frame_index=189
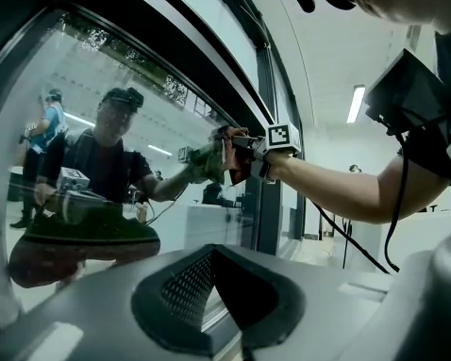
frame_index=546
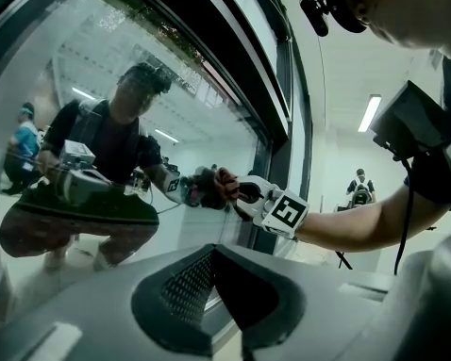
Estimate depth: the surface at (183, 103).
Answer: 32.5 centimeters.
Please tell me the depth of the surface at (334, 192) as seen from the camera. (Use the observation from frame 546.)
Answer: 265.2 centimeters.
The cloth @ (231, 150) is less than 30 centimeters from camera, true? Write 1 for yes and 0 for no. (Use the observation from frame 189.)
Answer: 0
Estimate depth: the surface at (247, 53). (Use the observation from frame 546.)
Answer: 28.9 centimeters.
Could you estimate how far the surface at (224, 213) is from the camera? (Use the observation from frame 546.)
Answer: 52.3 centimeters.
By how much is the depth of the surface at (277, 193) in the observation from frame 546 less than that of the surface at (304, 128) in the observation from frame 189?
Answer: 280.9 centimeters.
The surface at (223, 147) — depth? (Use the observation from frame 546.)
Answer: 47.3 centimeters.
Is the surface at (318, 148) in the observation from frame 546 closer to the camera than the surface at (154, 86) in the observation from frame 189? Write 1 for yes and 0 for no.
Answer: 0
